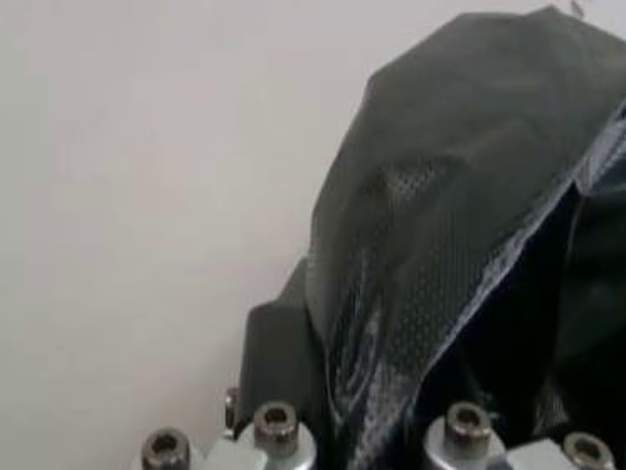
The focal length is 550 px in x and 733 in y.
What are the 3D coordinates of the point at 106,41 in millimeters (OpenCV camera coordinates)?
(-121, -85, 323)

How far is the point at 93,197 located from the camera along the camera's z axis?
33.9 centimetres

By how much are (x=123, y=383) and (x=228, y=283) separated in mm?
89

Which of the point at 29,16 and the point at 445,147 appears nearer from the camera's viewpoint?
the point at 445,147

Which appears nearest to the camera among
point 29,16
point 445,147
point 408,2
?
point 445,147

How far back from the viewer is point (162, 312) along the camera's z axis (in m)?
0.369

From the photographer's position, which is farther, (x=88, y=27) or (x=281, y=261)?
(x=281, y=261)

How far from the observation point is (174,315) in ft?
1.222

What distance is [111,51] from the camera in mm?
325

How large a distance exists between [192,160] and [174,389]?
0.408 feet

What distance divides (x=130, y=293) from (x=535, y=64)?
299 mm

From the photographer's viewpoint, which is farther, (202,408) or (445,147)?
(202,408)

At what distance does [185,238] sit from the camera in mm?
364

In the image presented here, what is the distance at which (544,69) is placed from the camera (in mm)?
118

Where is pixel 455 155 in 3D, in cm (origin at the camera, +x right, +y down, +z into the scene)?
(2.6, -1.1, 10.4)

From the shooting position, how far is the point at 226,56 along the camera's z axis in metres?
0.348

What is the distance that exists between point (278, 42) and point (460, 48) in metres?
0.244

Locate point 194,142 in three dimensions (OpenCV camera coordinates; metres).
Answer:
(-0.076, -0.044, 0.353)

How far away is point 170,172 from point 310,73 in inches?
4.08

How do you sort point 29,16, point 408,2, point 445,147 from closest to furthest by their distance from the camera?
1. point 445,147
2. point 29,16
3. point 408,2

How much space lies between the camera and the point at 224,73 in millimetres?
349

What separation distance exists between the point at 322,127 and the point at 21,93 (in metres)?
0.187

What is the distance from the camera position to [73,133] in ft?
1.075
